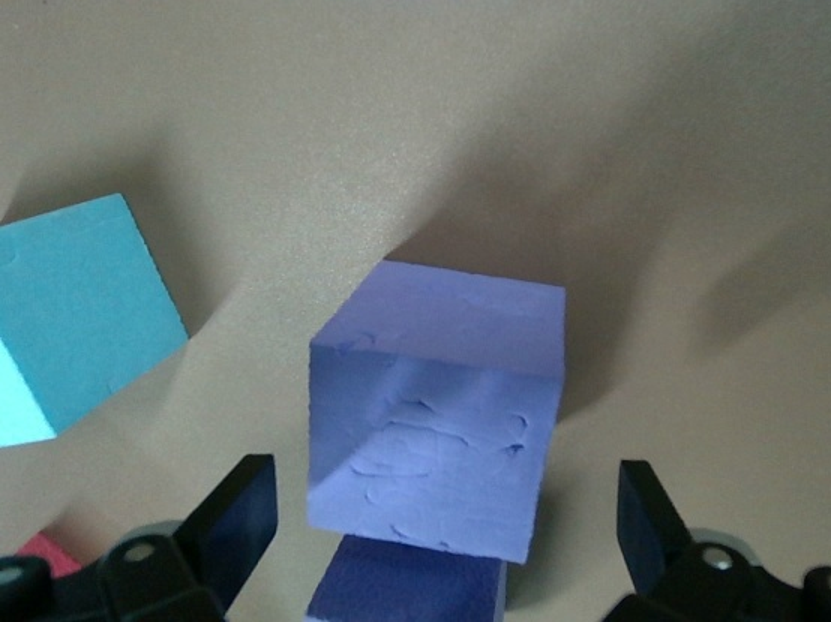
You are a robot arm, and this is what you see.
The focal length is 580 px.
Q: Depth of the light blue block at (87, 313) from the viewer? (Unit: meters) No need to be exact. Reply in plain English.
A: It's roughly 0.18 m from the lens.
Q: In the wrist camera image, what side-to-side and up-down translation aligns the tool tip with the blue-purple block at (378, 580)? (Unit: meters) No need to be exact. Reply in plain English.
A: Shift 0.02 m to the left and 0.04 m down.
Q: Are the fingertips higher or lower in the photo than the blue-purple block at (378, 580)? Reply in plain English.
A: The fingertips are higher in the photo.
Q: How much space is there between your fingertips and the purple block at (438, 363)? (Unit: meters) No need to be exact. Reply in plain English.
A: 0.05 m away.
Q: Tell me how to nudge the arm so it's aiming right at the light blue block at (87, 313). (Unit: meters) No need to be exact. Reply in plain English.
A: 0.11 m to the left and 0.05 m up.
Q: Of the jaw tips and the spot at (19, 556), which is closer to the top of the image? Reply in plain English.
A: The jaw tips are closer to the top edge than the spot at (19, 556).
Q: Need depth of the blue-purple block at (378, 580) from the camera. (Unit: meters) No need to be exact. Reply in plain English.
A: 0.19 m.
